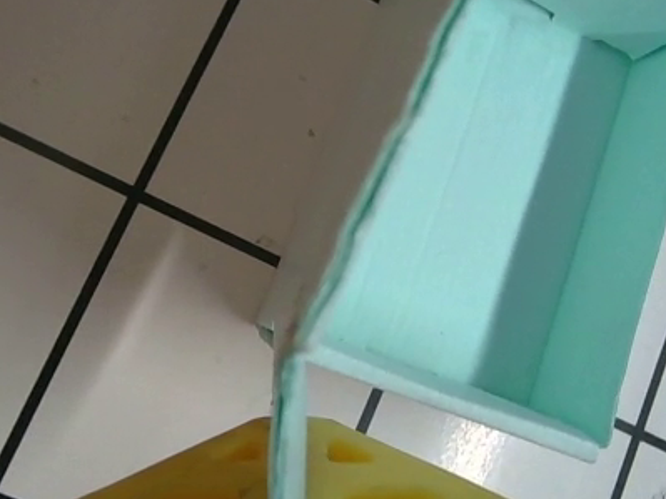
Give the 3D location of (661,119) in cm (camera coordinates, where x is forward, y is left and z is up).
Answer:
(23.3, -11.2, 4.5)

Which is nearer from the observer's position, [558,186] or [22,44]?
[22,44]

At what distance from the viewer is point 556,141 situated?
242mm

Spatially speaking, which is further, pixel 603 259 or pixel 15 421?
pixel 603 259

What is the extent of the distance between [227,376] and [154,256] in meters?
0.04

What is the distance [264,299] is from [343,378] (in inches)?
1.47

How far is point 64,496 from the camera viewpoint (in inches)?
7.73

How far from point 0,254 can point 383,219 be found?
4.78 inches

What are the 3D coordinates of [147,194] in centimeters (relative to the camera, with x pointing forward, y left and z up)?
(20.6, 5.9, 1.8)

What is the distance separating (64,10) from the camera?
7.86 inches

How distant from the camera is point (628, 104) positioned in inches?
9.71

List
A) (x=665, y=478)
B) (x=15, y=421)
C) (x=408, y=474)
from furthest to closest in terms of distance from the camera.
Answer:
(x=665, y=478)
(x=15, y=421)
(x=408, y=474)

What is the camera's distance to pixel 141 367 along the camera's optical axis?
204mm

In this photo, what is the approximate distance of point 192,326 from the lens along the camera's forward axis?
0.686ft

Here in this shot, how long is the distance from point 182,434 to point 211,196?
0.250 ft

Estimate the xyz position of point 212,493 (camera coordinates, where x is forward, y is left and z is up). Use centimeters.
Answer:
(7.1, 1.3, -2.6)

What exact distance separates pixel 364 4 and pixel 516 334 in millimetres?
127

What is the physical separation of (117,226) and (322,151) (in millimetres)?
72

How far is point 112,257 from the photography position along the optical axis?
20.2cm

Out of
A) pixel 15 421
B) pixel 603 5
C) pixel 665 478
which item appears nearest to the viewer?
pixel 15 421

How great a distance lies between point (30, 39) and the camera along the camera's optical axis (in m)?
0.20

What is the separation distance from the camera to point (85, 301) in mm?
200

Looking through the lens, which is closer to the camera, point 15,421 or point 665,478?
point 15,421
